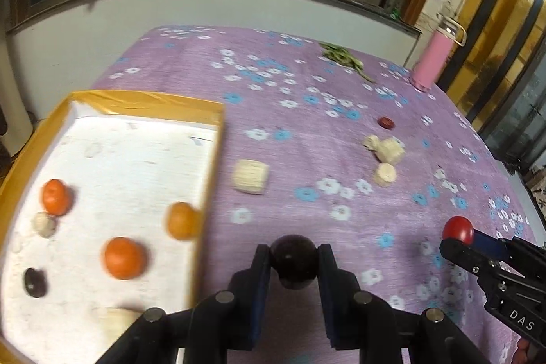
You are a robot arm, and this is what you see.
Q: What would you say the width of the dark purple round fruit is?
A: approx. 0.9 in
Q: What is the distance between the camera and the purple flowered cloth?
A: approx. 15.7 in
